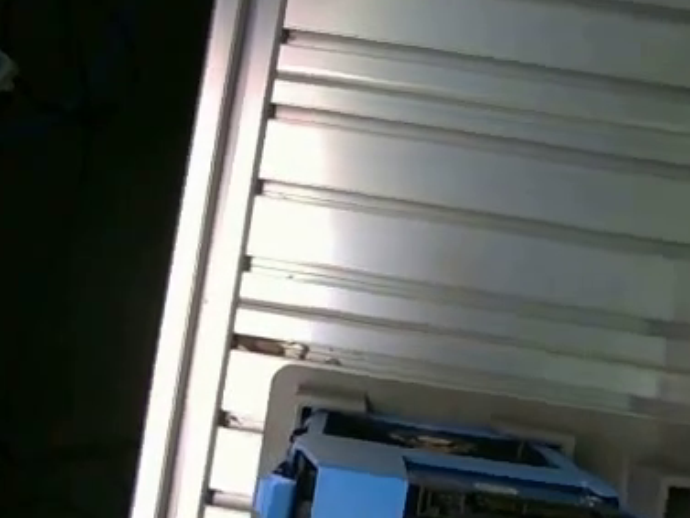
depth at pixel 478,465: 0.239 meters
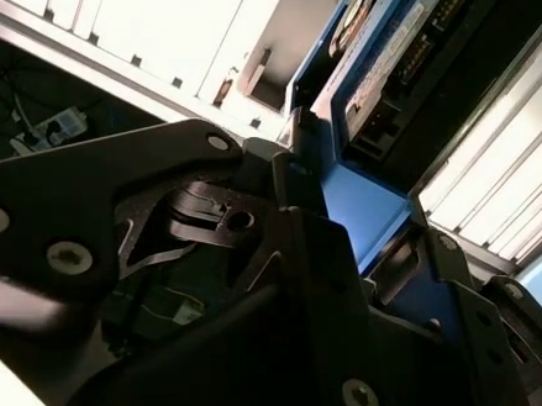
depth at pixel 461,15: 0.112 meters
